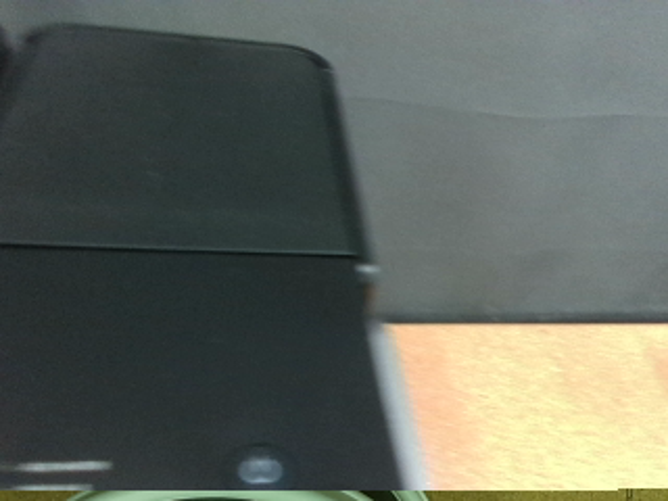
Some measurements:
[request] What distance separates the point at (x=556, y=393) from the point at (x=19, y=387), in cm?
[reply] 48 centimeters
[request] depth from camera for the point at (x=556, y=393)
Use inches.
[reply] 21 inches
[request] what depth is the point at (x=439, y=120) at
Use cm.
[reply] 48 centimeters
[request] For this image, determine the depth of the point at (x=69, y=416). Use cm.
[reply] 14 centimeters
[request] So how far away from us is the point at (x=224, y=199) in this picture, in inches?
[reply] 8 inches
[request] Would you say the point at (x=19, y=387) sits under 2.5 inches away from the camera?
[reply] no
